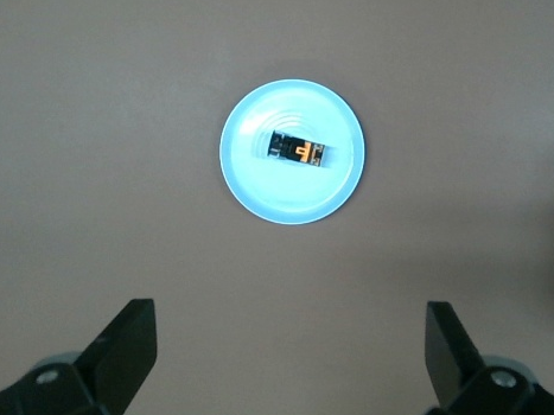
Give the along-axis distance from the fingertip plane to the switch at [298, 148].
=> Something like 407 mm.
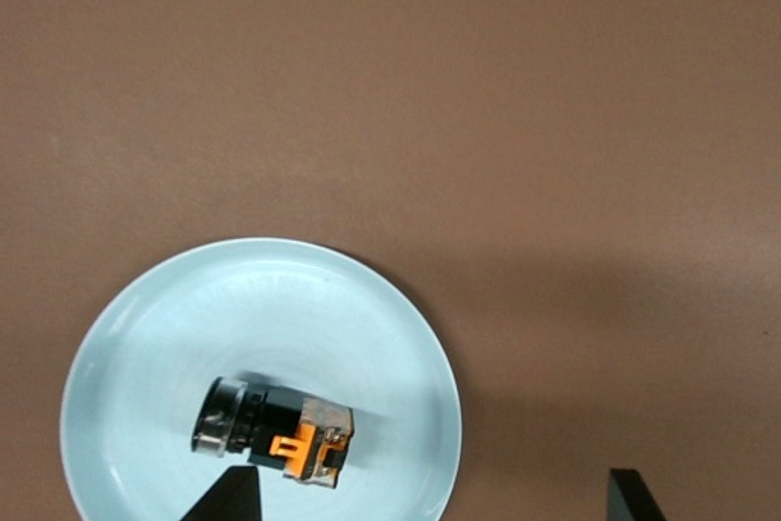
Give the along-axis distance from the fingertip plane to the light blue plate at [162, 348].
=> Something like 123 mm.
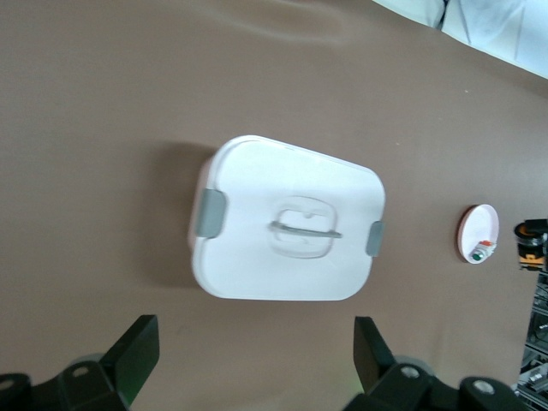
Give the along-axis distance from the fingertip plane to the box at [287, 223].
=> Something like 346 mm.
